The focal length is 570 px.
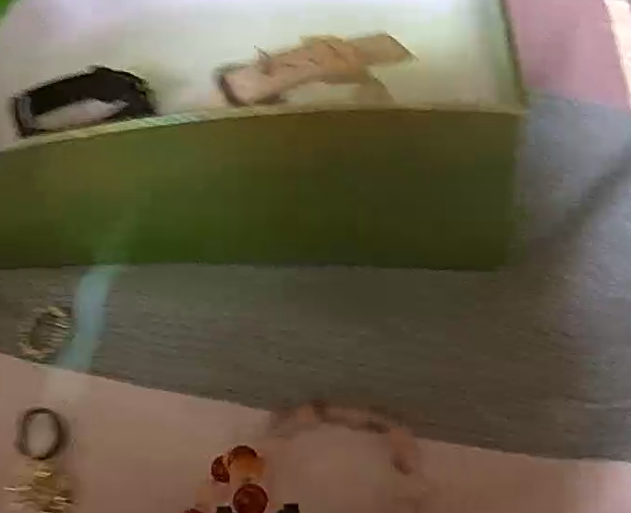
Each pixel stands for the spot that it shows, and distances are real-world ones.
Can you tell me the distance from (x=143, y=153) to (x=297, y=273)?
6.7 centimetres

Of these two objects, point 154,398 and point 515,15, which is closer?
point 154,398

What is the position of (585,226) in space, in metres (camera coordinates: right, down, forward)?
(0.094, -0.014, 0.185)

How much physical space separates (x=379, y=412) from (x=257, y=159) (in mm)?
79

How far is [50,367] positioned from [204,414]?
6.7 cm

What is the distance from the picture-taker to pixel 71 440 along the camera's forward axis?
0.17 metres

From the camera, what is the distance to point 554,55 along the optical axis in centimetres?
23.8

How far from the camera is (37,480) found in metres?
0.17

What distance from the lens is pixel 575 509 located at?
0.14m

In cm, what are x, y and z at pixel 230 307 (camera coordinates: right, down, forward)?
(-2.8, 1.7, 18.9)

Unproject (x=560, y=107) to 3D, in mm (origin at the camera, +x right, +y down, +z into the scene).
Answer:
(102, -66, 219)

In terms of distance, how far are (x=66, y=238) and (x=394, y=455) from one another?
137 millimetres

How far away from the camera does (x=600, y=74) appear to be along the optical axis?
0.23 meters

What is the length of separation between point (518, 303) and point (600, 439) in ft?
0.16

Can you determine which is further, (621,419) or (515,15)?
(515,15)

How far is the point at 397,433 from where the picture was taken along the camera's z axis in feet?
0.51

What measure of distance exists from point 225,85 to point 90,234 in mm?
71

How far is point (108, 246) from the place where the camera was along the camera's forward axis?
0.20 meters

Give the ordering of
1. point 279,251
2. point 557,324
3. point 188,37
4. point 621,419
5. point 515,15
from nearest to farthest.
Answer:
point 621,419 < point 557,324 < point 279,251 < point 515,15 < point 188,37

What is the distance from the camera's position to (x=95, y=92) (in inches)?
10.43

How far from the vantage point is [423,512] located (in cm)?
14.3

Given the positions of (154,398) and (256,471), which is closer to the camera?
(256,471)

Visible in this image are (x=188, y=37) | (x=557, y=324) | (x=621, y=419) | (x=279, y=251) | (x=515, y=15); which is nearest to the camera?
(x=621, y=419)
